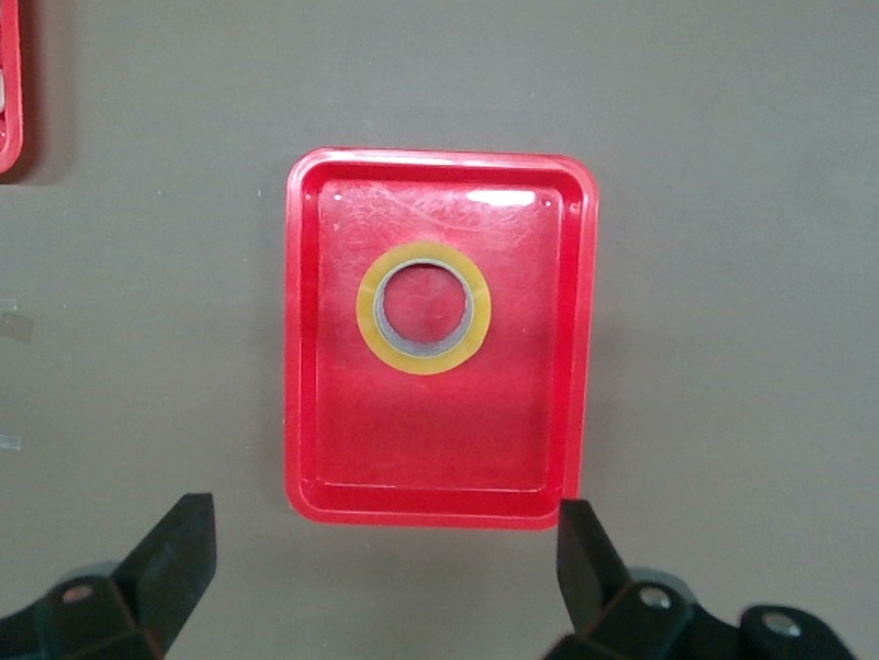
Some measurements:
**Which object is smaller, the tape or the tray at (x=323, y=441), in terms of real physical size?**
the tape

**Moving the tape toward the tray at (x=323, y=441): up or down, as seen in the picture?**
down

